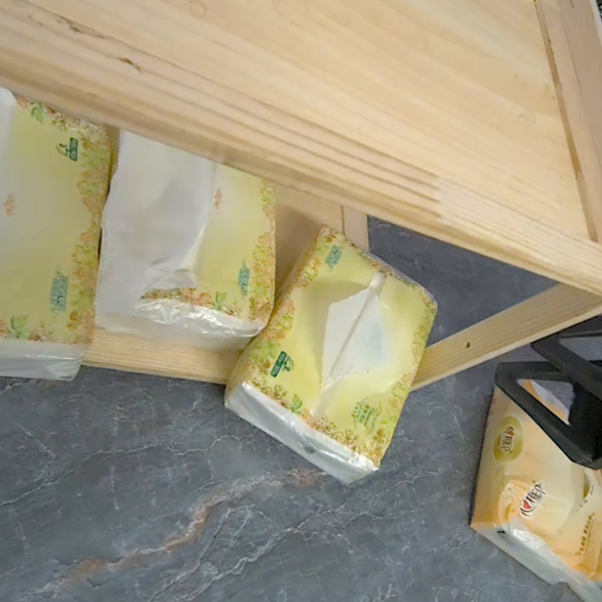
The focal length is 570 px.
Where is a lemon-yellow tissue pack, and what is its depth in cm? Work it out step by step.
Pixel: (323, 375)
Edges: (288, 446), (395, 270)
Size in pixels = √((395 - 288)² + (446 - 270)²) = 206 px
True size ≈ 12.9 cm
Depth = focal length × true size / size in pixels = 570 × 12.9 / 206 = 35.7 cm
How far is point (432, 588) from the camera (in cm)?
40.5
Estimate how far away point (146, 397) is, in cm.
33.9
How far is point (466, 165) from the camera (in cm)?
22.1
